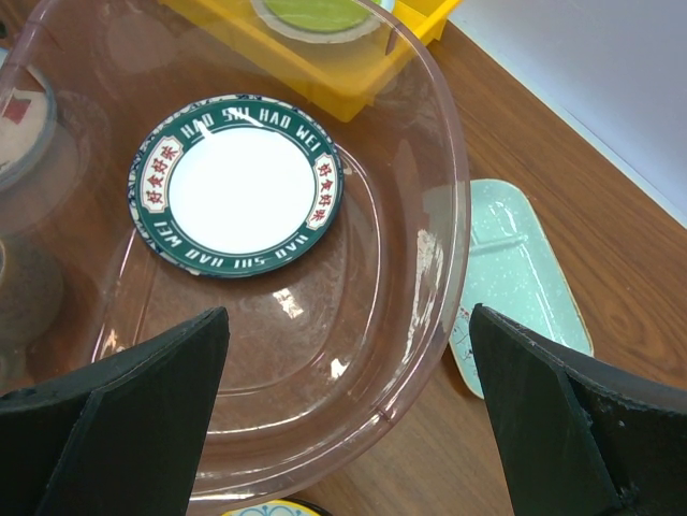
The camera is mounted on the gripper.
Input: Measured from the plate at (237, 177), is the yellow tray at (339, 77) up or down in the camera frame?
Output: Up
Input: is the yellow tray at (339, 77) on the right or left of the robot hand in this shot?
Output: Left
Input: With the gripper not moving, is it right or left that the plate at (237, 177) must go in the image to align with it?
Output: Right
